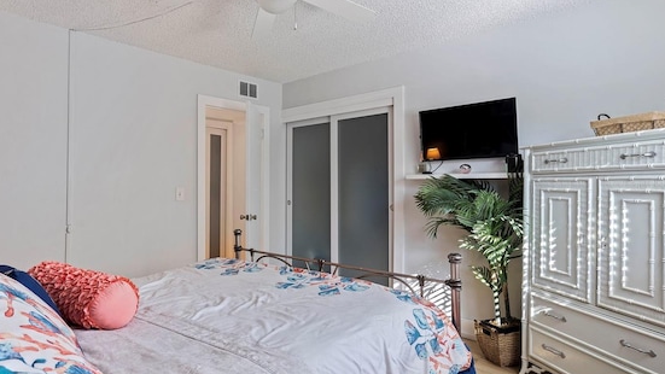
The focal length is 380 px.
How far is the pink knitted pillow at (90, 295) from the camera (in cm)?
136.1
